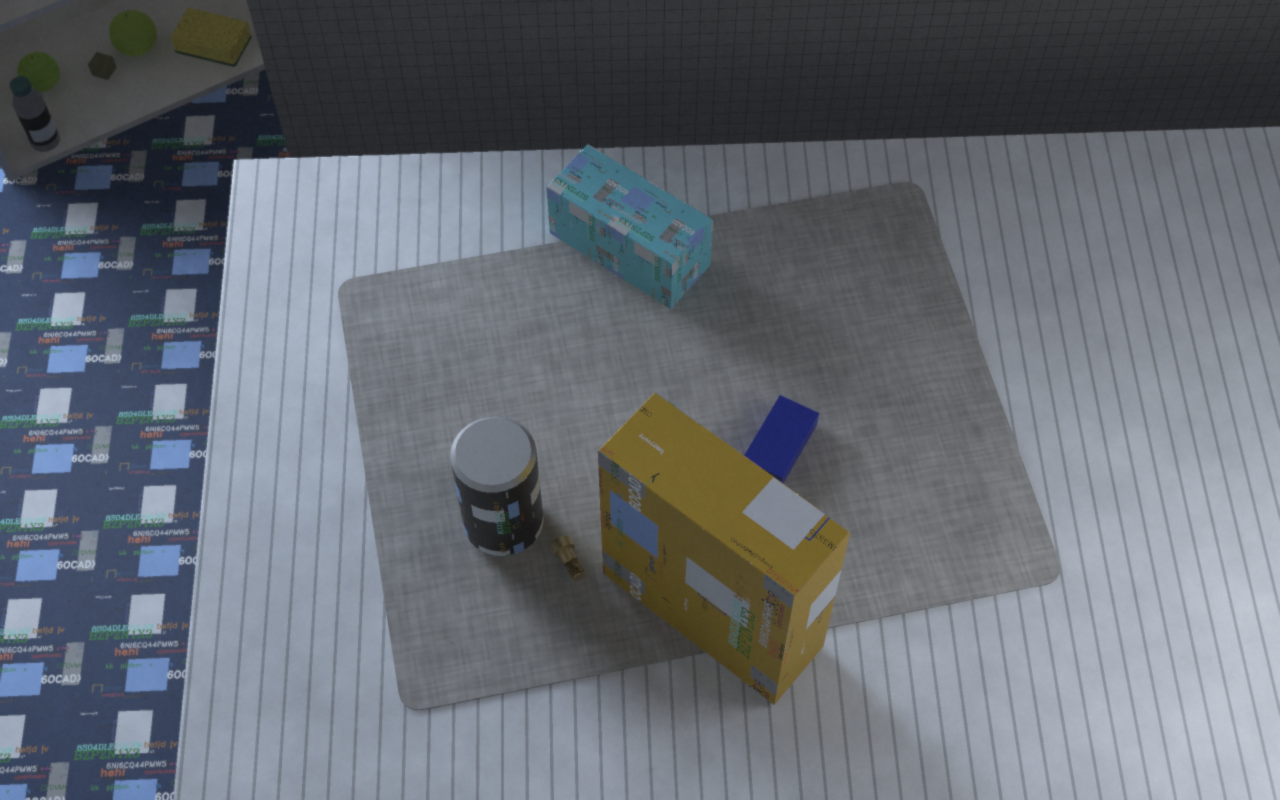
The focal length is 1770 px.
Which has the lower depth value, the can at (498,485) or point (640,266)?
the can at (498,485)
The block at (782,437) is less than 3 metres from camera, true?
yep
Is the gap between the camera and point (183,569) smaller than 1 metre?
nope
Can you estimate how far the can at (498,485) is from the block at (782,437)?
approx 0.3 metres
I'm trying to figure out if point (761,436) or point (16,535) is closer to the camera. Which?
Closer: point (761,436)
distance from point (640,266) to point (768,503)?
Roughly 0.4 metres.
